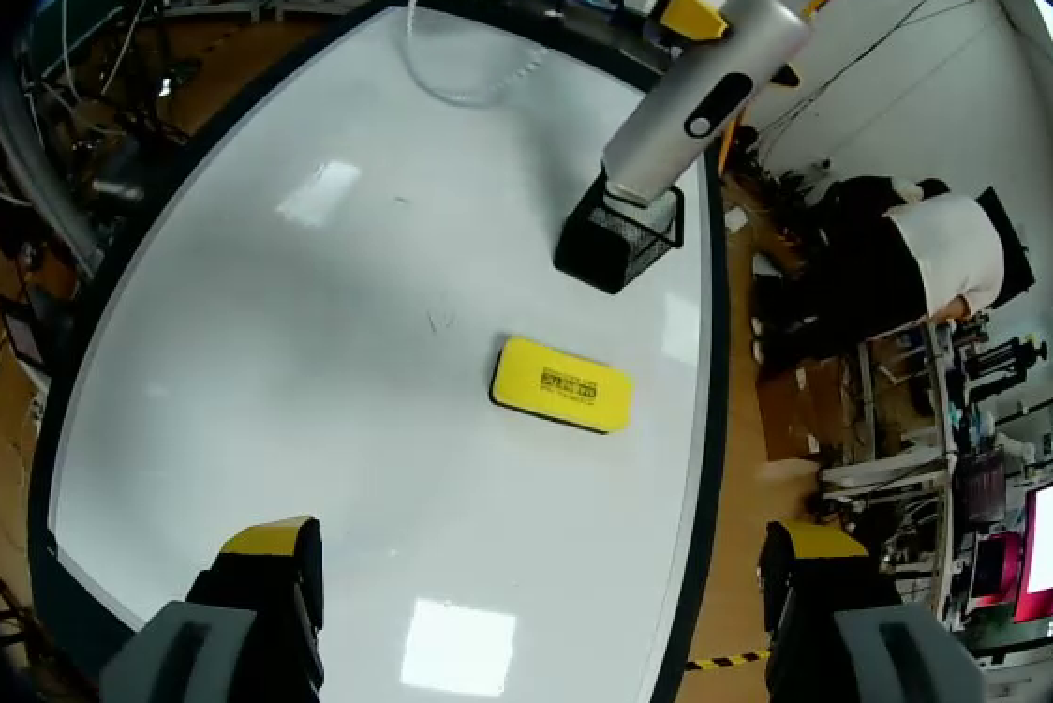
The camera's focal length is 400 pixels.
Any idea how wide the yellow eraser is?

around 2.0in

